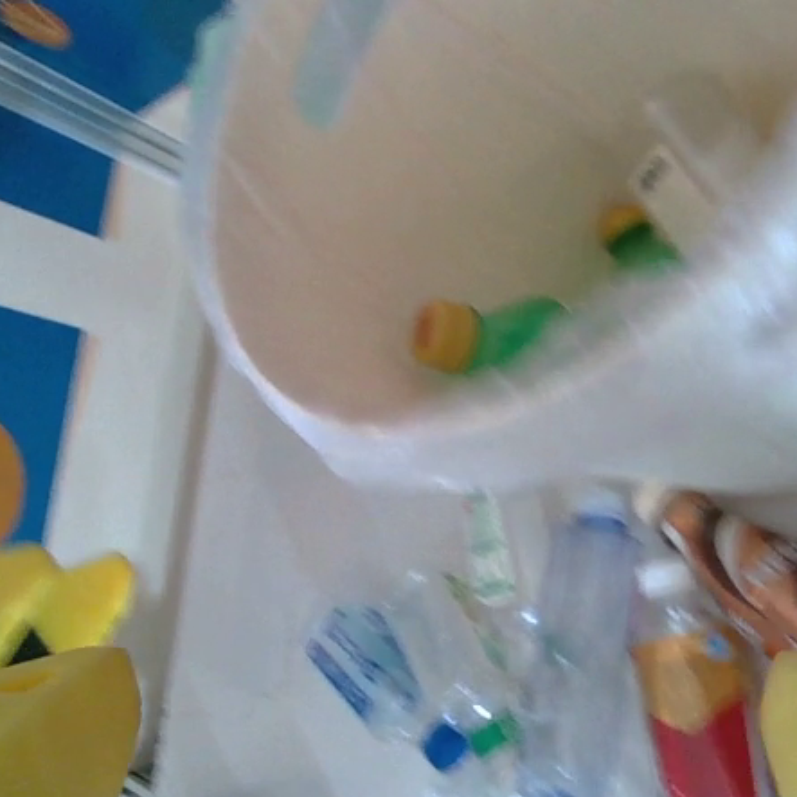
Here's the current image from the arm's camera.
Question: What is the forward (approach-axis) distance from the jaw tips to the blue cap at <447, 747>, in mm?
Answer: Estimated 260 mm.

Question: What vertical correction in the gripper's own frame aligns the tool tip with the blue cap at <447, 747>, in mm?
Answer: The up/down move of the end effector in its own frame that lines it up with the blue cap at <447, 747> is 331 mm down.

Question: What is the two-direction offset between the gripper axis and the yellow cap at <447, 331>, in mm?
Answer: It's 1 mm left and 39 mm down in the gripper's frame.

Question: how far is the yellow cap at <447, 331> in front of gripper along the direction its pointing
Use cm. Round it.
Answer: Roughly 26 cm.

